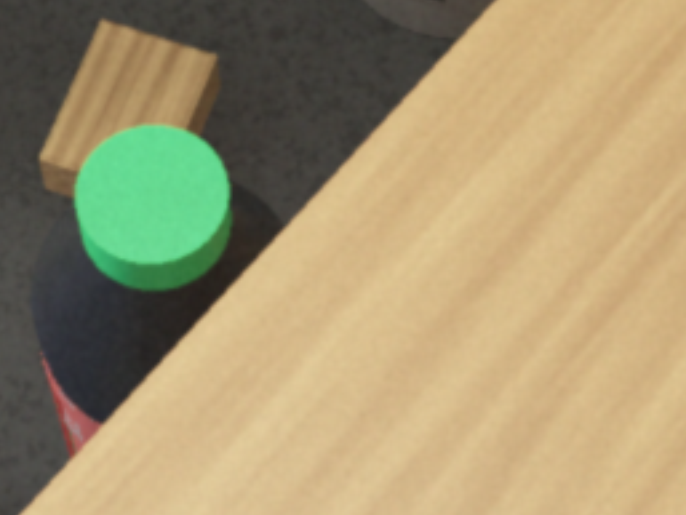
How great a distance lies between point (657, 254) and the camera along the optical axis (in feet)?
1.521

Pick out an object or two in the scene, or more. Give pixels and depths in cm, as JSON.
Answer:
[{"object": "block", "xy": [126, 94], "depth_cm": 68.9}]

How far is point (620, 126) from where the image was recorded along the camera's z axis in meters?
0.474

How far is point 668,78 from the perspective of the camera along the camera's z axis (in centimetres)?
47.7

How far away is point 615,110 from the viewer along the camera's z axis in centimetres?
47.5

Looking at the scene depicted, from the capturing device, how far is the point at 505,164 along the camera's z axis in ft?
1.544

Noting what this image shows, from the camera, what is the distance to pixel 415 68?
0.715 m
